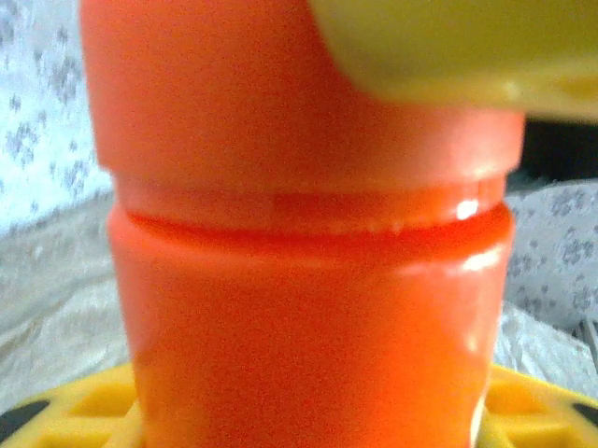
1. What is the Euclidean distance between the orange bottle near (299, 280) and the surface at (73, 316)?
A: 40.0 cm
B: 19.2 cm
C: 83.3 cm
A
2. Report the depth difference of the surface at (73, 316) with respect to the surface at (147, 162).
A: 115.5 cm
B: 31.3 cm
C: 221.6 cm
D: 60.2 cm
B
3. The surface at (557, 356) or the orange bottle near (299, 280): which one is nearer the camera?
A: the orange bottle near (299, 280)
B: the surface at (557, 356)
A
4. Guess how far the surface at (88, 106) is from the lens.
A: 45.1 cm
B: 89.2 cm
A
